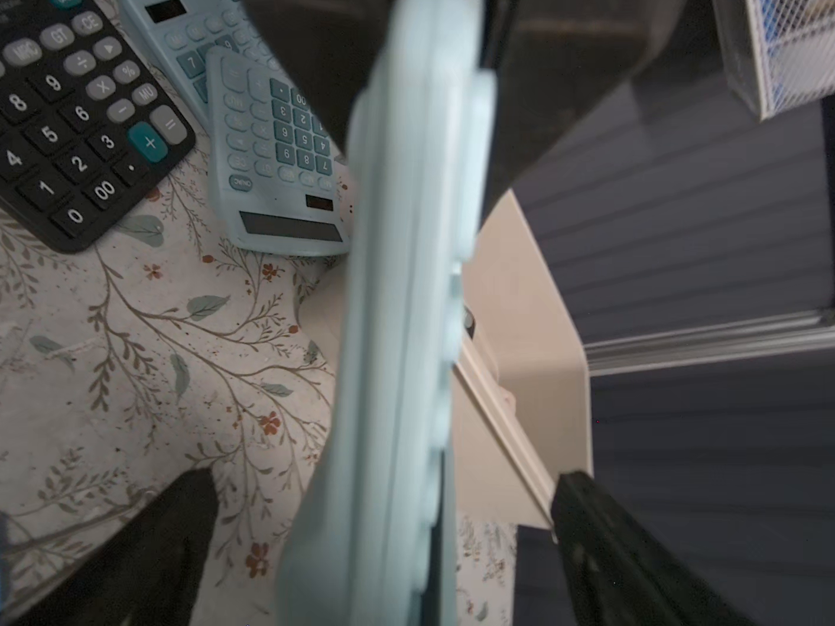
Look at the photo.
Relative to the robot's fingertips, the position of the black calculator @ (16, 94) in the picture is higher.
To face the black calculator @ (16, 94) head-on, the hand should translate 183 millimetres to the left and 71 millimetres up.
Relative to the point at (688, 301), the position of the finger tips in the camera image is lower.
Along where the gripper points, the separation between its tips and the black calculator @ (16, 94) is 143 millimetres.
